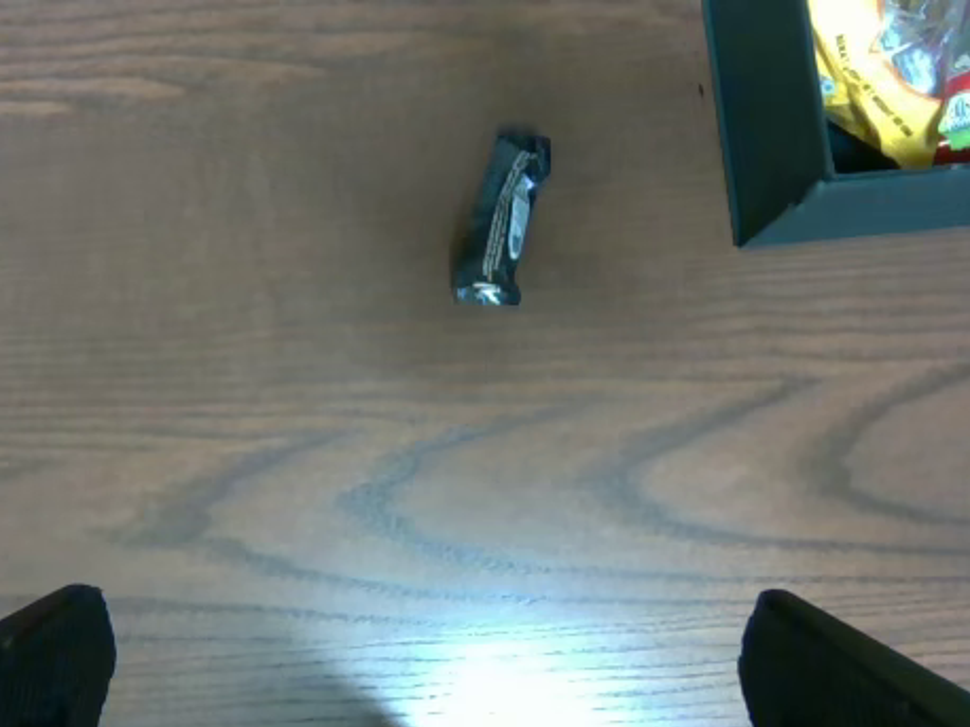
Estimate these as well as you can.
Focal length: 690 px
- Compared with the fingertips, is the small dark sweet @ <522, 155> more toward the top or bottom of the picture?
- The small dark sweet @ <522, 155> is nearer the top of the picture than the fingertips.
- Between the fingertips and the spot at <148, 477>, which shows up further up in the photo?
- The spot at <148, 477> is further up in the photo.
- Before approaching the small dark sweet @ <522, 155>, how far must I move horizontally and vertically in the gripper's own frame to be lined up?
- Move 5cm right and 3cm up.
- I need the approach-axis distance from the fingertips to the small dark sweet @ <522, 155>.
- I'd say 25cm.
